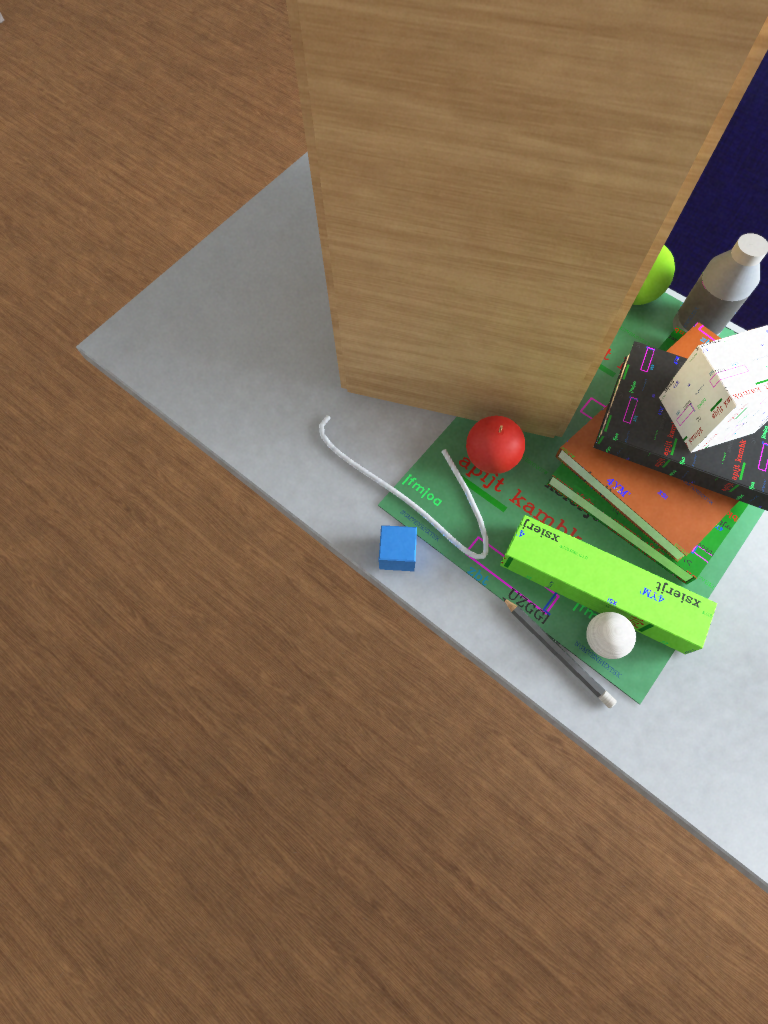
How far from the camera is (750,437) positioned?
580mm

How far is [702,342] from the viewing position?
0.654 m

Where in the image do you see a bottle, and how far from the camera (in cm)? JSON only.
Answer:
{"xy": [723, 286], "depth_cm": 62.4}

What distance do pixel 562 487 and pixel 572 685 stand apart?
0.198m

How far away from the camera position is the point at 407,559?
1.892ft

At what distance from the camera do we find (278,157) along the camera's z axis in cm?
217.2

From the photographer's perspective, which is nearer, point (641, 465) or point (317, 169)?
point (317, 169)

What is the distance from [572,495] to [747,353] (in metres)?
0.198

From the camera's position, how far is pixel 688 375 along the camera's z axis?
0.544 meters

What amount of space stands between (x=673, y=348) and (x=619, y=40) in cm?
40.0

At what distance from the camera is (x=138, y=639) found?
1.534 meters

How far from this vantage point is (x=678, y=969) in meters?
1.260

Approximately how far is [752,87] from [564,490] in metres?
0.573

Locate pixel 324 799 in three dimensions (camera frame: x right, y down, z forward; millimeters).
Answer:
(-137, 663, 1390)

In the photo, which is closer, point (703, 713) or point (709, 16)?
point (709, 16)

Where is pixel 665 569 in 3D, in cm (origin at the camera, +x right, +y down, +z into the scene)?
(28.1, 5.7, 60.3)

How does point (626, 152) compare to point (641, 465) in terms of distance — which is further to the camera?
point (641, 465)

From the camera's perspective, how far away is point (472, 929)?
1292 mm
